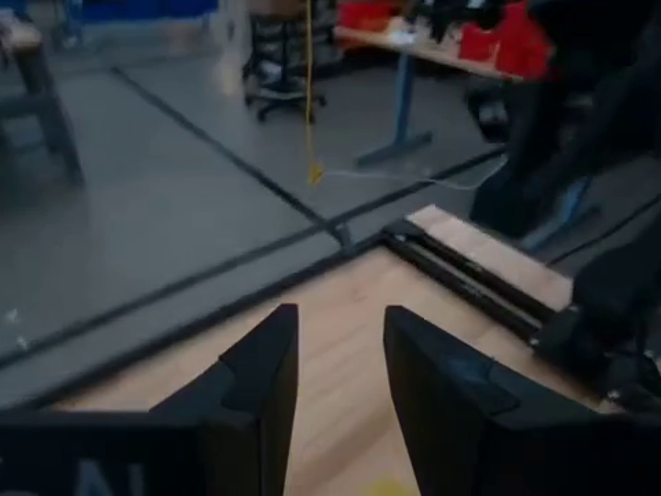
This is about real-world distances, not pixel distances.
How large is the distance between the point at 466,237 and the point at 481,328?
8.99 inches

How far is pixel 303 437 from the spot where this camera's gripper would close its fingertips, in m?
0.469

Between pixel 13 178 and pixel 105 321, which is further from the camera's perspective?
pixel 13 178

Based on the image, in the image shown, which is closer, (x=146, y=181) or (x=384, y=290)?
(x=384, y=290)

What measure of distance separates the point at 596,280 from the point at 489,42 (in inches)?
74.31

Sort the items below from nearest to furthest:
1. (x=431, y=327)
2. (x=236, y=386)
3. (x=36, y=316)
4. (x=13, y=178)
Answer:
1. (x=236, y=386)
2. (x=431, y=327)
3. (x=36, y=316)
4. (x=13, y=178)

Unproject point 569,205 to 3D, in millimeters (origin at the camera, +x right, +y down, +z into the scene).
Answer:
(1273, -224, 2444)

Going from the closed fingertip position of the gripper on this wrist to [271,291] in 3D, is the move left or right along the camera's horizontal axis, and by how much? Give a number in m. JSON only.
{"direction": "left", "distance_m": 0.099}

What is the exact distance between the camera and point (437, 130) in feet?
11.753

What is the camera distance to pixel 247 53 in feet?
15.978

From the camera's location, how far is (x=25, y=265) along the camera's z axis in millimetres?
2032

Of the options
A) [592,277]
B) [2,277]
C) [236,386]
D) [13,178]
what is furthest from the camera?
[13,178]

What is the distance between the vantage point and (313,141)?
10.836 feet

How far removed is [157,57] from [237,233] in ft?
11.195

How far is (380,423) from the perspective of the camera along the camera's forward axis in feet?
1.811

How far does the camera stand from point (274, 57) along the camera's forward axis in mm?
3841

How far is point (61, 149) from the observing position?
2481 millimetres

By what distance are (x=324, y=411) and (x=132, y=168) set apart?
8.811ft

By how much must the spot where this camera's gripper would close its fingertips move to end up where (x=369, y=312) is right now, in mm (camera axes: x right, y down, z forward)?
(57, 81, 596)

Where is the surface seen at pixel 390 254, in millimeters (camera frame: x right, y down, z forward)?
(109, 12, 829)

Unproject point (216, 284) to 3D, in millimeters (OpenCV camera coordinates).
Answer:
(-521, 167, 2010)

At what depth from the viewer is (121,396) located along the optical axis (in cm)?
55.5

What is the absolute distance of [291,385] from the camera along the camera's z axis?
91mm

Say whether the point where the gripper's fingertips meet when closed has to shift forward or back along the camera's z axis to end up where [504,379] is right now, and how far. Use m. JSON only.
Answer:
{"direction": "back", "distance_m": 0.040}

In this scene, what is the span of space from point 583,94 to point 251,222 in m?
2.192

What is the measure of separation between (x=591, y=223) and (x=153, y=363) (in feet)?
8.675

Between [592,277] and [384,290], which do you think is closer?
[592,277]
